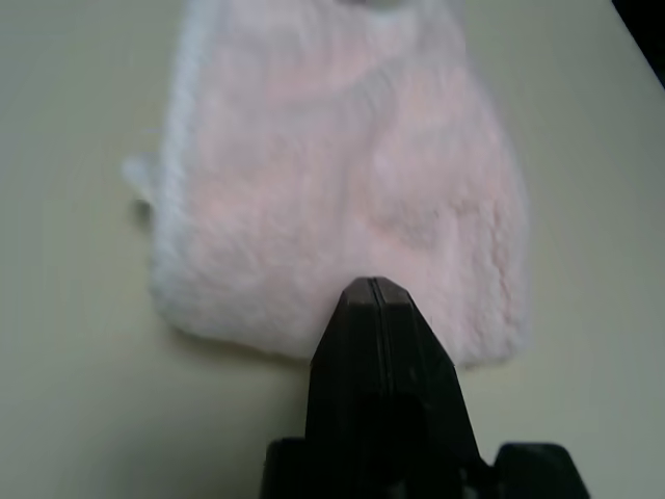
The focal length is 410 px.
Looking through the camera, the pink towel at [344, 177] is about 18cm away.
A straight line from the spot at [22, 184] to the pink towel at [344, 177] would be 15cm long.
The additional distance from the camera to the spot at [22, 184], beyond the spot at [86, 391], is 5cm.
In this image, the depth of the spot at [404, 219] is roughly 18cm.
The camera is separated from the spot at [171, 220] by 17cm.
